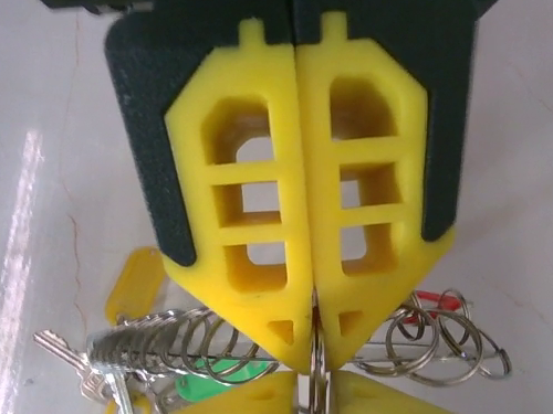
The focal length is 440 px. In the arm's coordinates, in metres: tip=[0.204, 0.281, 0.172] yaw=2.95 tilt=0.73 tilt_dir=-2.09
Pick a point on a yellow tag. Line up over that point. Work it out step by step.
Yellow tag: pixel (134, 287)
Spot straight below the gripper: (314, 392)
Offset right in the image ≈ -0.056 m
Offset up in the image ≈ 0.036 m
Image right, in the arm's axes = (cos(yaw), sin(yaw)) = (cos(2.95), sin(2.95)) = (-0.982, 0.190)
Image up, in the arm's axes = (-sin(yaw), cos(yaw)) = (-0.190, -0.982)
Move = offset right × image right + offset up × image up = -0.056 × (-0.982, 0.190) + 0.036 × (-0.190, -0.982) = (0.048, -0.046) m
Target = tip + move = (0.204, 0.281) + (0.048, -0.046) = (0.252, 0.235) m
Distance to move = √(0.048² + (-0.046)²) = 0.066 m
Lined up to begin with (within 0.02 m)? 0.066 ≥ 0.02, so no
